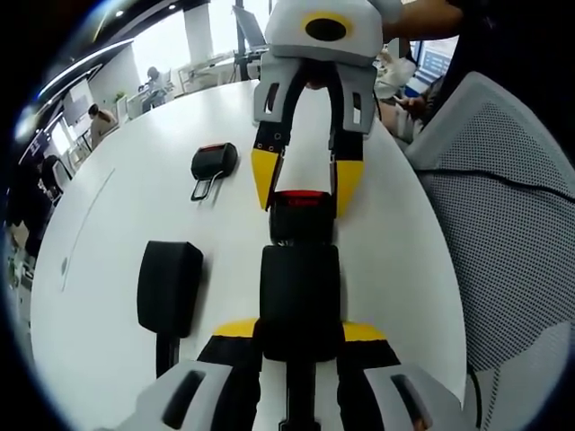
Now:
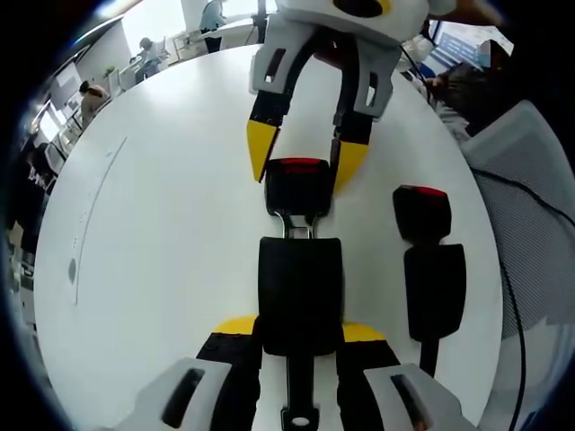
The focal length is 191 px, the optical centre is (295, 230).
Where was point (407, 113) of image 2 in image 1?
hidden
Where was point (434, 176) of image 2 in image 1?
hidden
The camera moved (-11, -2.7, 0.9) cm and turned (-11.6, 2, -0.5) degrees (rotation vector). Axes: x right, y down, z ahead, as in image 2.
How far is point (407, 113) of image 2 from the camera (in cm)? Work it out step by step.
Same point in image 1: hidden, so can't triangulate
Depth by eye ≈ 21.2 cm
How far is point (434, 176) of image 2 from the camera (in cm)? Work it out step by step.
Same point in image 1: hidden, so can't triangulate
Depth by eye ≈ 17.1 cm
